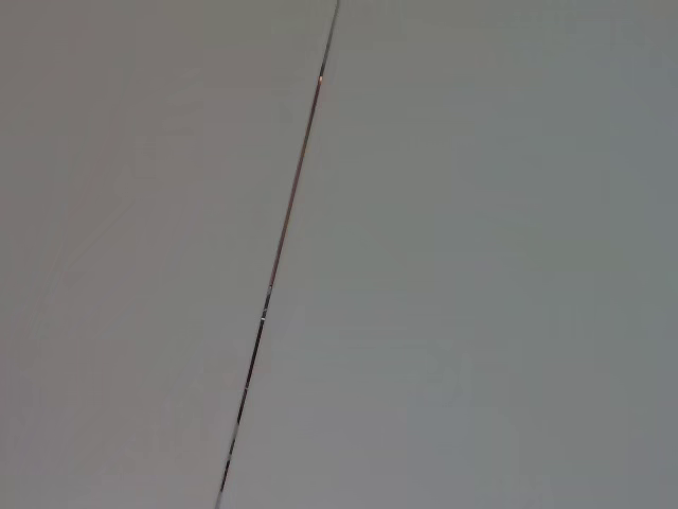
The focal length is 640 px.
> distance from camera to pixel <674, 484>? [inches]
16.6 in
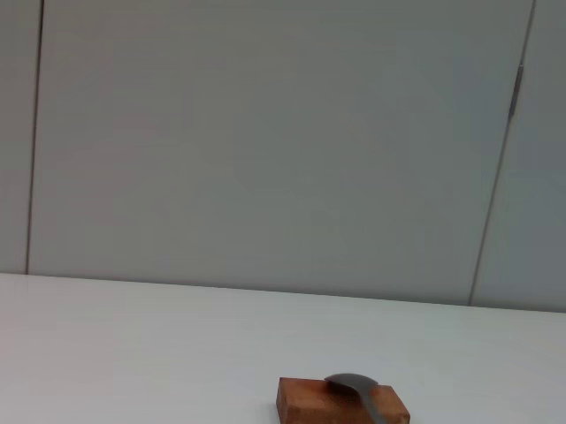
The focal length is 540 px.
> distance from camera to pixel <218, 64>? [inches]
16.6 in
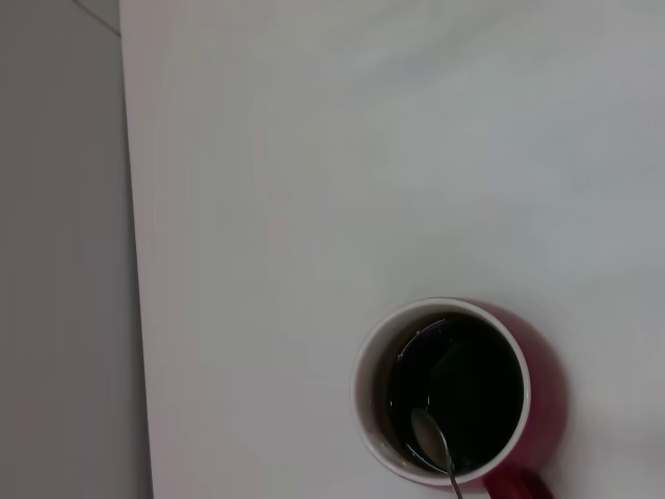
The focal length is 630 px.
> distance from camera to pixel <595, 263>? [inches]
12.2 in
